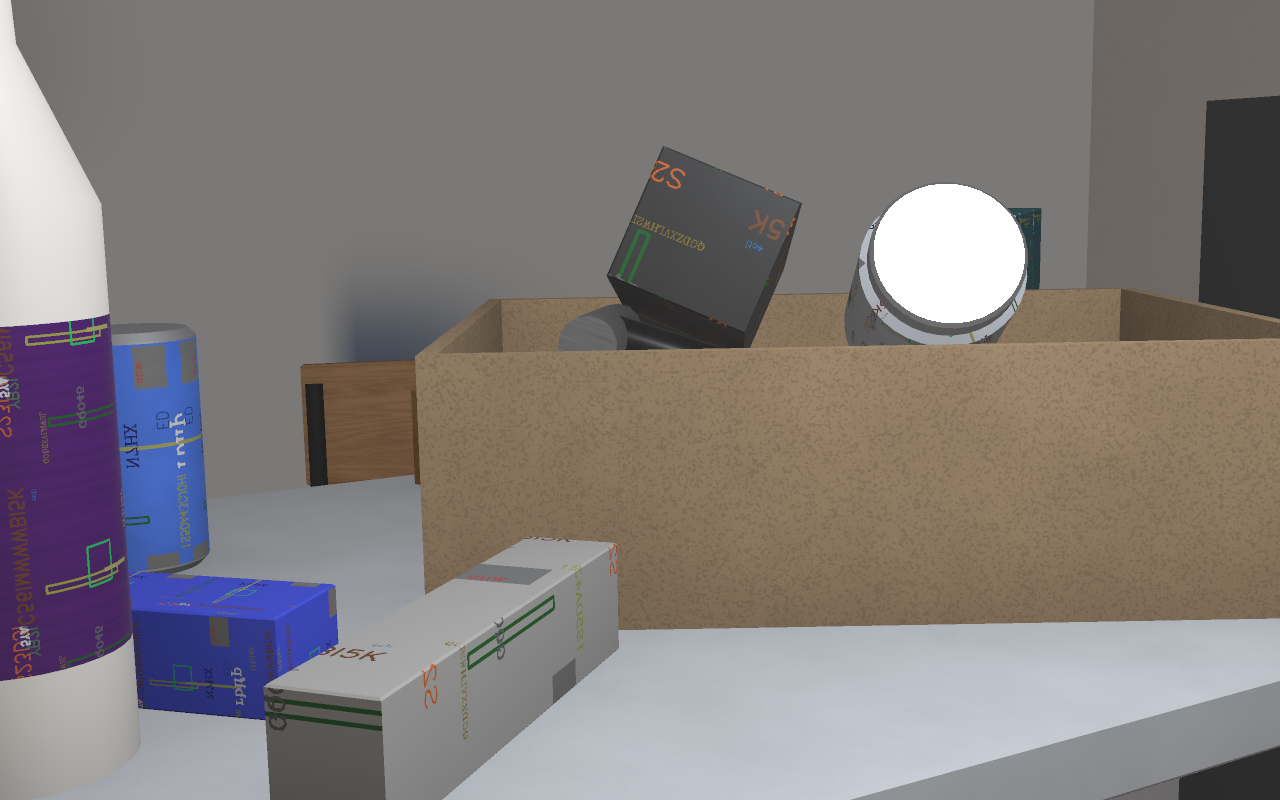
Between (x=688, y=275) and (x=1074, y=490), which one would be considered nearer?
(x=1074, y=490)

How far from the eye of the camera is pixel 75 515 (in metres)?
0.453

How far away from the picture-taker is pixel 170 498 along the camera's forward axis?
0.709 m

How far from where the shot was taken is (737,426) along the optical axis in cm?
60.1

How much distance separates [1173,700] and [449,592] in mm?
266

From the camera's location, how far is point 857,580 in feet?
2.005

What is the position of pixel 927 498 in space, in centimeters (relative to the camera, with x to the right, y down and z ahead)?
(12.2, 4.2, 60.6)

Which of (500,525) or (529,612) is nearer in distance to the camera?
(529,612)

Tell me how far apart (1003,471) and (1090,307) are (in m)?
0.321

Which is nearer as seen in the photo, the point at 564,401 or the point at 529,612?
the point at 529,612

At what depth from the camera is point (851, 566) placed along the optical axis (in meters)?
0.610

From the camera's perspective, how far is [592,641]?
1.837 feet

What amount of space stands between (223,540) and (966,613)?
0.407m

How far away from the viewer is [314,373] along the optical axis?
227.8cm

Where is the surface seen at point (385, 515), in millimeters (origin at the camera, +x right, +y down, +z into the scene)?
(-149, 68, 838)

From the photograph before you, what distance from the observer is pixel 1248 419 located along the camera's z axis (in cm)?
60.1

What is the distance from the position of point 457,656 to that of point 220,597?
0.131 metres
